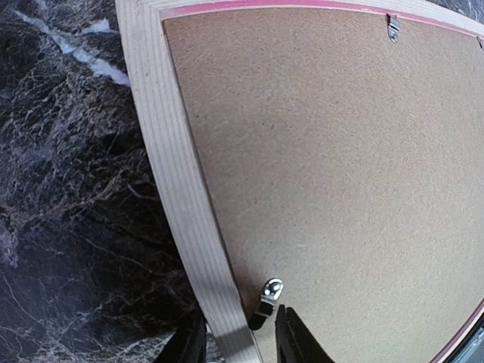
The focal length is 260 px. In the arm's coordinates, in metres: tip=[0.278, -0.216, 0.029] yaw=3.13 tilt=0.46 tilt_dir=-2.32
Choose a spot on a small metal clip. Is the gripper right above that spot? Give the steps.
Small metal clip: at (394, 24)
Spot straight below the gripper: (239, 316)
Offset right in the image ≈ 0.105 m
Offset up in the image ≈ 0.146 m
Image right, in the arm's axes = (cos(yaw), sin(yaw)) = (cos(3.13), sin(3.13)) = (-1.000, 0.012)
Image up, in the arm's axes = (-sin(yaw), cos(yaw)) = (-0.012, -1.000)
Move = offset right × image right + offset up × image up = 0.105 × (-1.000, 0.012) + 0.146 × (-0.012, -1.000) = (-0.107, -0.145) m
New position = tip + move = (0.278, -0.216) + (-0.107, -0.145) = (0.171, -0.361) m
Length of the move = √((-0.107)² + (-0.145)²) = 0.180 m
Lined up (within 0.02 m)? 0.180 ≥ 0.02, so no
